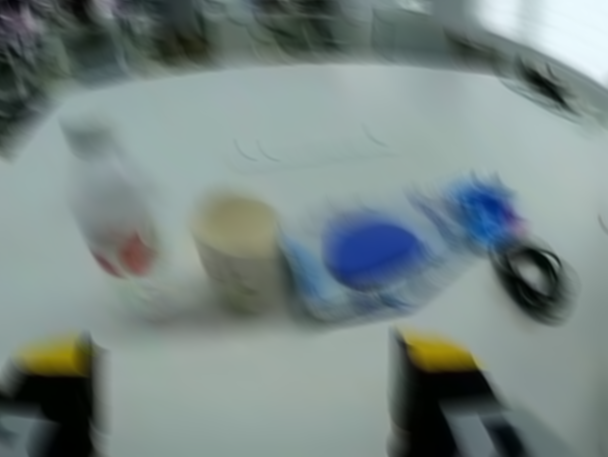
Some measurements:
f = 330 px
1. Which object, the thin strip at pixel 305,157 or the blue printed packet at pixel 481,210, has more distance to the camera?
The thin strip
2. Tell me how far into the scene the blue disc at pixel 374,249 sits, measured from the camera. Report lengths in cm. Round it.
33 cm
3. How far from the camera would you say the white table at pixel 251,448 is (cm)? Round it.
19 cm
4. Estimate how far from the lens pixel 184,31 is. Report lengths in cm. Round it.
219 cm
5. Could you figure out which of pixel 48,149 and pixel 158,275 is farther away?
Pixel 48,149
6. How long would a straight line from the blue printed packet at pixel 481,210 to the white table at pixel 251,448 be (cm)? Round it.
39 cm
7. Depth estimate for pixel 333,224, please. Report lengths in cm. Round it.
35 cm
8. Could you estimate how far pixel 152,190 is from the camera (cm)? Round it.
39 cm
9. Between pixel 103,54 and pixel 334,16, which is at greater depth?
Pixel 334,16
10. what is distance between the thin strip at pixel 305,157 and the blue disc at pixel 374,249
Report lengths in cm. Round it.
21 cm
